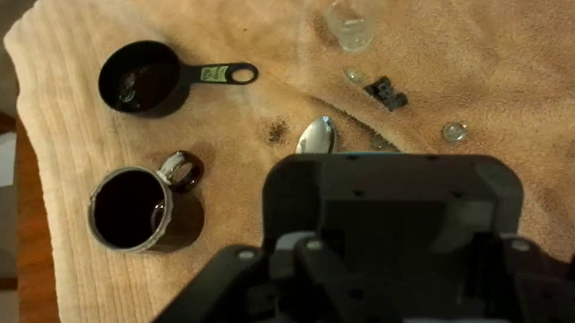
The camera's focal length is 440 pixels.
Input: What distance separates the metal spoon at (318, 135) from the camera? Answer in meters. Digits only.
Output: 0.431
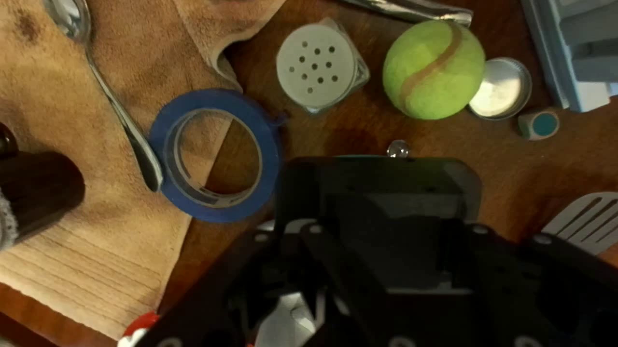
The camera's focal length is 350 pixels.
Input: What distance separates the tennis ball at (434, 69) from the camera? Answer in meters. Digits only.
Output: 0.202
